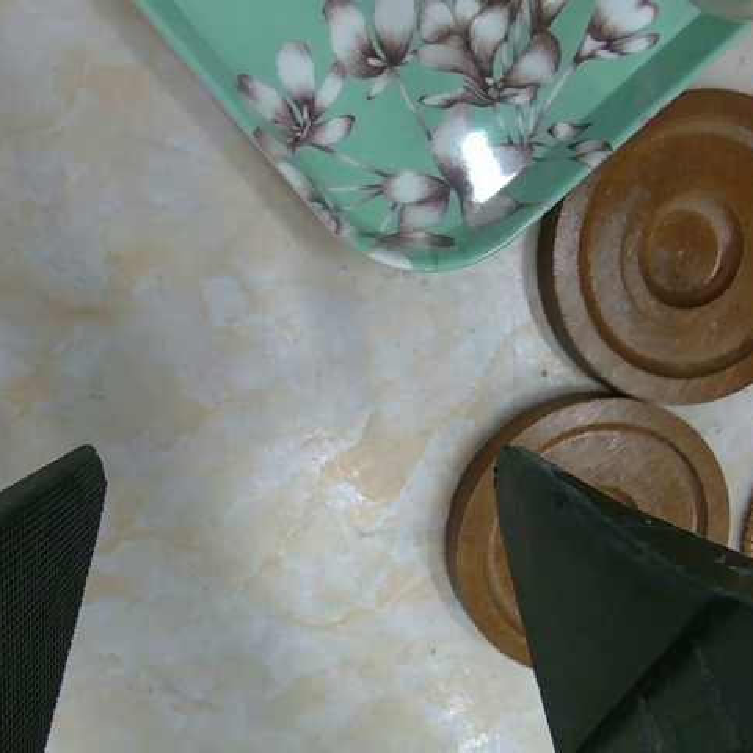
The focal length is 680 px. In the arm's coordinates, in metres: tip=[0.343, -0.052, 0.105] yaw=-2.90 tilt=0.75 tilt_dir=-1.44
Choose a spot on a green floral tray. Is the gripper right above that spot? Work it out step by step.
Green floral tray: pixel (432, 110)
Where the gripper would land: (272, 400)
Offset right in the image ~ 0.053 m
Offset up in the image ~ 0.096 m
Image right, in the arm's axes = (cos(yaw), sin(yaw)) = (cos(-2.90), sin(-2.90)) = (-0.971, -0.239)
Image up, in the arm's axes = (-sin(yaw), cos(yaw)) = (0.239, -0.971)
Move = offset right * image right + offset up * image up = 0.053 * (-0.971, -0.239) + 0.096 * (0.239, -0.971) = (-0.029, -0.106) m
Goal = tip + move = (0.343, -0.052) + (-0.029, -0.106) = (0.314, -0.158) m
Distance to move = sqrt((-0.029)**2 + (-0.106)**2) = 0.110 m
Lined up (within 0.02 m)? 0.110 >= 0.02, so no
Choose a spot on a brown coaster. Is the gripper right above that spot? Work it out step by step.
Brown coaster: pixel (691, 236)
Where the gripper would land: (272, 400)
Offset right in the image ~ 0.148 m
Offset up in the image ~ 0.056 m
Image right, in the arm's axes = (cos(yaw), sin(yaw)) = (cos(-2.90), sin(-2.90)) = (-0.971, -0.239)
Image up, in the arm's axes = (-sin(yaw), cos(yaw)) = (0.239, -0.971)
Move = offset right * image right + offset up * image up = 0.148 * (-0.971, -0.239) + 0.056 * (0.239, -0.971) = (-0.130, -0.090) m
Goal = tip + move = (0.343, -0.052) + (-0.130, -0.090) = (0.213, -0.142) m
Distance to move = sqrt((-0.130)**2 + (-0.090)**2) = 0.158 m
Lined up (within 0.02 m)? 0.158 >= 0.02, so no
